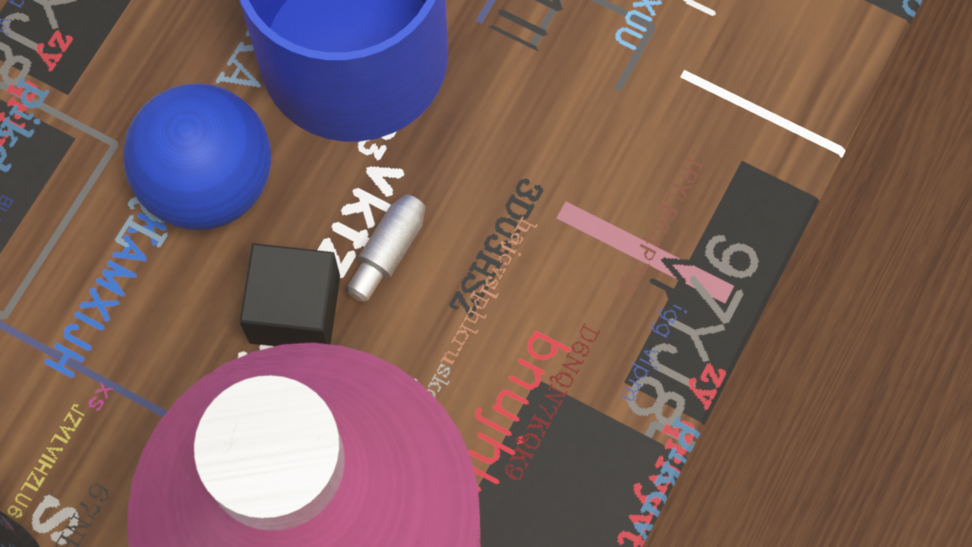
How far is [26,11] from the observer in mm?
744

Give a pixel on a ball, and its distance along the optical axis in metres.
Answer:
(197, 156), 0.666 metres

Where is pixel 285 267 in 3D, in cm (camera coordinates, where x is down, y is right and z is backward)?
(-0.2, -7.6, -67.7)

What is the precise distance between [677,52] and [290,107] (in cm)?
16.1

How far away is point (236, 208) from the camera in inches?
26.89

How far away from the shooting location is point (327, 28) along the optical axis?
73.7 cm

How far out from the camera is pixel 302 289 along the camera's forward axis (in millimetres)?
674

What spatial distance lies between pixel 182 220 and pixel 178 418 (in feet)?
0.828

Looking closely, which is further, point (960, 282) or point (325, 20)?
point (960, 282)

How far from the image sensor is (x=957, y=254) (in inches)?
61.18

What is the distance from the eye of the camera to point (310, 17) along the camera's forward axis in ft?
2.424

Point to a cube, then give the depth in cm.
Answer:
[289, 295], 67.3 cm

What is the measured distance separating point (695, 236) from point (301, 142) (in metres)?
0.164

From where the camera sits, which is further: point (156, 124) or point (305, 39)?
point (305, 39)

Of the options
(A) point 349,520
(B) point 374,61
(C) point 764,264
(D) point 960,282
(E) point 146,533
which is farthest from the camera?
(D) point 960,282

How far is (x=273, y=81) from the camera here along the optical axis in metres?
0.700

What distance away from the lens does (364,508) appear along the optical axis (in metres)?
0.400

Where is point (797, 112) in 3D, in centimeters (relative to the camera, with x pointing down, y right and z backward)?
(-6.6, 12.7, -73.0)
